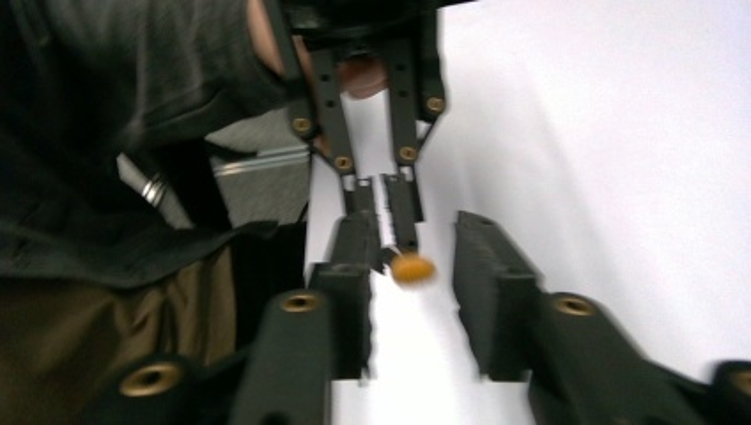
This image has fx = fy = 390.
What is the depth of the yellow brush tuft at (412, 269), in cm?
15.6
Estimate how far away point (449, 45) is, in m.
0.425
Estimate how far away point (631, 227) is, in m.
0.252
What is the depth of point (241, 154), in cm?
129.0
